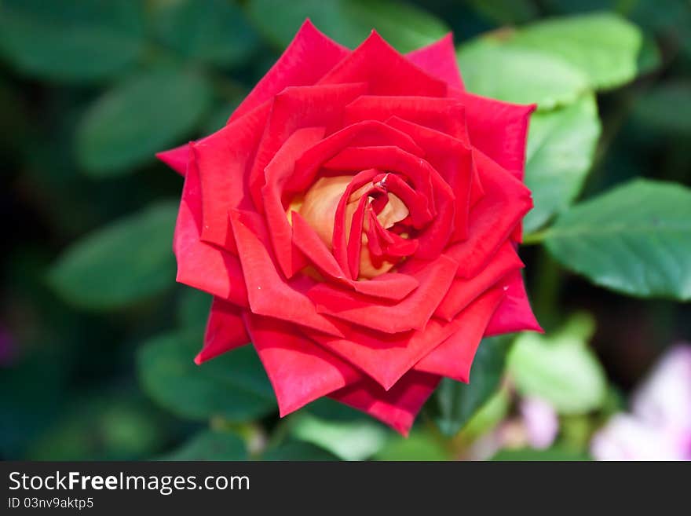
Measure the width of the rose bud at pixel (356, 225) from the image.
1) 11 in
2) 6 in
3) 3 in
4) 2 in
-> 3
Can you tell whether the inner petal spiral at pixel (365, 216) is broader than 2.1 in?
1) No
2) Yes
-> 1
